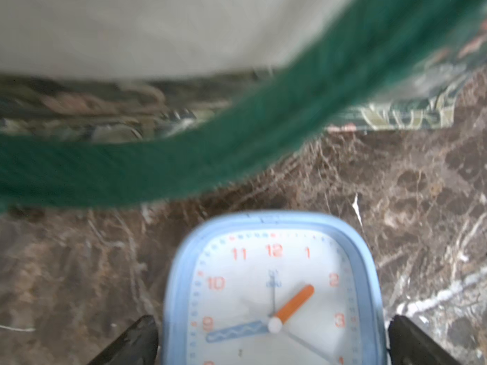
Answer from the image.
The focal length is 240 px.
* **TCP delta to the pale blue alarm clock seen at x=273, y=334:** left by 0.000 meters / down by 0.002 meters / back by 0.001 meters
